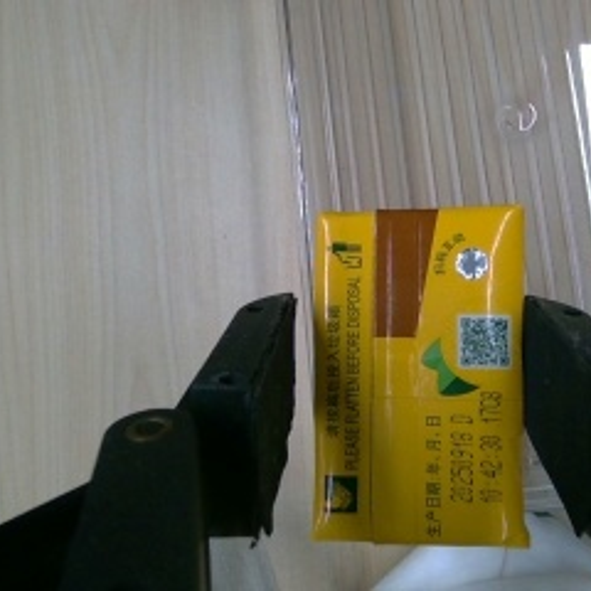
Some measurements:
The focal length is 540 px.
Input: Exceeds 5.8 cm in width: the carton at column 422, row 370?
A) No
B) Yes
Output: A)
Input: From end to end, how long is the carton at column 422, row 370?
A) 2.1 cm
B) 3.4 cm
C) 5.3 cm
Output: C)
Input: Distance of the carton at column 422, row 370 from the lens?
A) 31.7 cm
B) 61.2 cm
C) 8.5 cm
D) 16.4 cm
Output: C)
